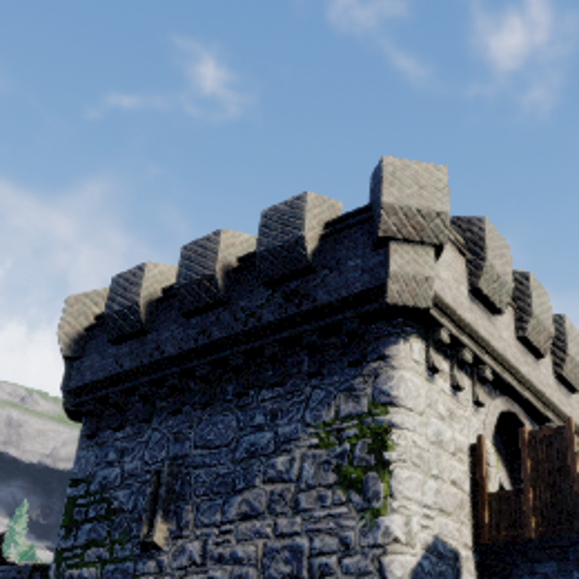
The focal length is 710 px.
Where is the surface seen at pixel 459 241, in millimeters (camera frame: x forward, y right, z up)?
(15504, 3821, 979)

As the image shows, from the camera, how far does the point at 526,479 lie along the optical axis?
12.9m

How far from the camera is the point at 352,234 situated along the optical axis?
48.4 feet

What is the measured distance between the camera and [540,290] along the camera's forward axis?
17.4 meters

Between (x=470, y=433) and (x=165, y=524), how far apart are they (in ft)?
22.0

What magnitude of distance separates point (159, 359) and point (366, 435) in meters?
6.22

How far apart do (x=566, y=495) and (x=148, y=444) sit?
30.9 ft

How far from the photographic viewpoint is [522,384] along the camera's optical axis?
644 inches

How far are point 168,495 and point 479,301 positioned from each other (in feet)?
26.1

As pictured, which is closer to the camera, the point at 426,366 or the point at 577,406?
the point at 426,366

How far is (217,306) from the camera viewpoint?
16462 millimetres

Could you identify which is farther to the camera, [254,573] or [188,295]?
[188,295]

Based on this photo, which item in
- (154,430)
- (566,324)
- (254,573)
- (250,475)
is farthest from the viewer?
(566,324)

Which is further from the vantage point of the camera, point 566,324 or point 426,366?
point 566,324

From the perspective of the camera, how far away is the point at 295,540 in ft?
41.6

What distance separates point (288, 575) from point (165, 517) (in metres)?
3.72

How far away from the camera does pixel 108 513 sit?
16.5 meters

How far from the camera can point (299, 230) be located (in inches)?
594

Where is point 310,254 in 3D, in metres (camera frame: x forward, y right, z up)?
(14.87, 0.53, 0.62)

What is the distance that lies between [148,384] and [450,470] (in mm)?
7663

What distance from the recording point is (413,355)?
13.3 metres

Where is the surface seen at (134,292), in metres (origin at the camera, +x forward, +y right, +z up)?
(18.12, -3.64, -0.21)

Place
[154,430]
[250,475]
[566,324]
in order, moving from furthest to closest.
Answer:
[566,324], [154,430], [250,475]
